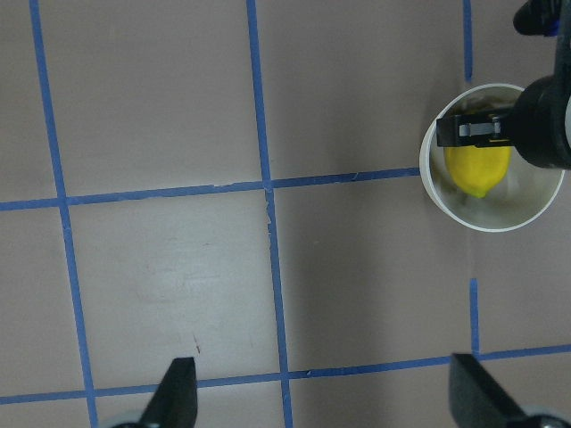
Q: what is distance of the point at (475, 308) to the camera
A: 51.1 cm.
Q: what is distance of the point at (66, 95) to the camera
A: 46.7 cm.
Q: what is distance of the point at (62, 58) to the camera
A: 46.3 cm.
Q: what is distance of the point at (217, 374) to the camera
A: 51.3 cm.
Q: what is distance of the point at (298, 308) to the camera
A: 50.5 cm.
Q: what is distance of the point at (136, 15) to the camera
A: 46.0 cm.
